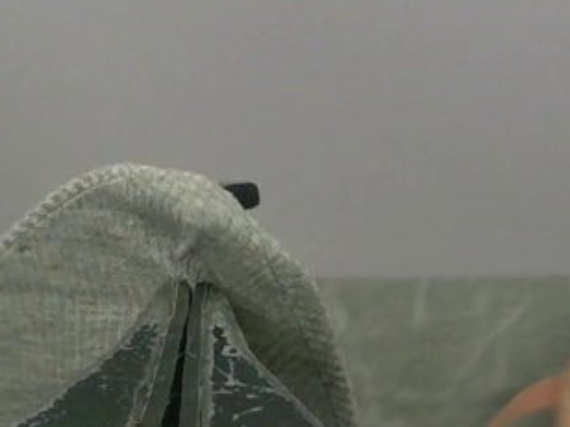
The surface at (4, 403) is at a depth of 14.0 cm.
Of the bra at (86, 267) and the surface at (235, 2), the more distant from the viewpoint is the surface at (235, 2).
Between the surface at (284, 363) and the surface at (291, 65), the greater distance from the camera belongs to the surface at (291, 65).
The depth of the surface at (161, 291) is 13.3 cm.
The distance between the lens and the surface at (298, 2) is 55.8 cm.
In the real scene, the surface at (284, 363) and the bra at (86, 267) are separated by 3.8 cm, point to point.
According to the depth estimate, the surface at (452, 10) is 57.6 cm from the camera.
